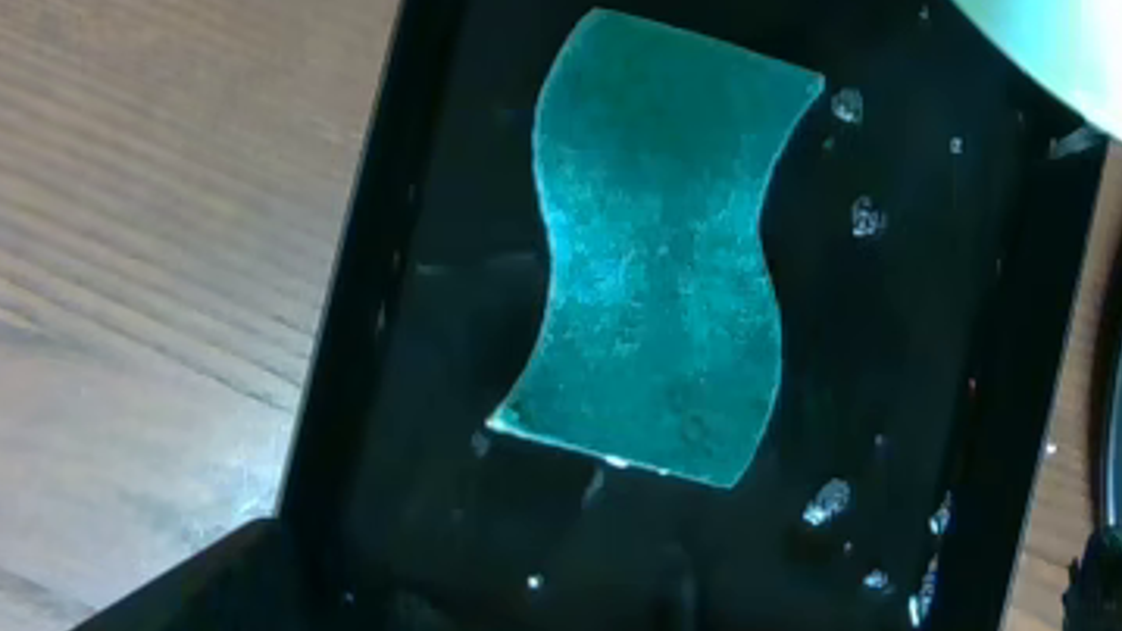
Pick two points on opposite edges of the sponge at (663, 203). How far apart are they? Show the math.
Actual size ≈ 12.6 cm
Endpoints: (624, 467), (689, 32)
Size in the image = √((689 - 624)² + (467 - 32)²) = 440 px
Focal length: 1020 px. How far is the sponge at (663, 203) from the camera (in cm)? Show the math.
Depth = focal length × actual size / size in the image = 1020 × 12.6 / 440 = 29.2 cm
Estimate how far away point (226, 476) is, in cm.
28.1
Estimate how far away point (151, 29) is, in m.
0.280
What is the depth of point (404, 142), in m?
0.279
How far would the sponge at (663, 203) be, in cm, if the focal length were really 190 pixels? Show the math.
Depth = focal length × actual size / size in the image = 190 × 12.6 / 440 = 5.4 cm
